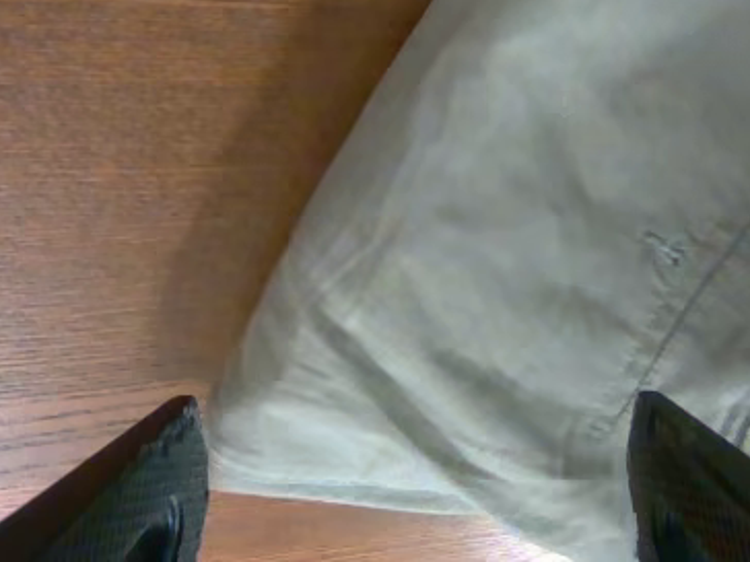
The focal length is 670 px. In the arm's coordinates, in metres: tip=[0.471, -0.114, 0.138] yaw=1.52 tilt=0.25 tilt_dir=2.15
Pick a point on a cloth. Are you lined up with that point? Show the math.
Cloth: pixel (711, 151)
Spot straight below the gripper: (336, 166)
Gap right in the image ≈ 0.143 m
Gap up in the image ≈ 0.000 m
Image right, in the arm's axes = (cos(yaw), sin(yaw)) = (cos(1.52), sin(1.52)) = (0.051, 0.999)
Image up, in the arm's axes = (-sin(yaw), cos(yaw)) = (-0.999, 0.051)
Move = gap right × image right + gap up × image up = 0.143 × (0.051, 0.999) + 0.000 × (-0.999, 0.051) = (0.007, 0.143) m
Target = tip + move = (0.471, -0.114) + (0.007, 0.143) = (0.478, 0.029) m
Distance to move = √(0.007² + 0.143²) = 0.143 m
Lined up (within 0.02 m)? 0.143 ≥ 0.02, so no
